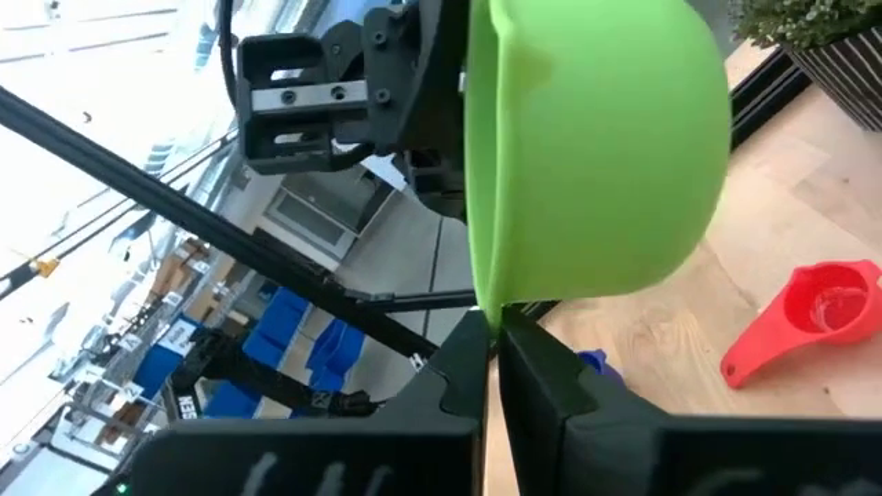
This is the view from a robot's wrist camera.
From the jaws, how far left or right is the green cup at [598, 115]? The sideways correction needed to align the end effector with the green cup at [598, 115] is 2.3 cm to the right.
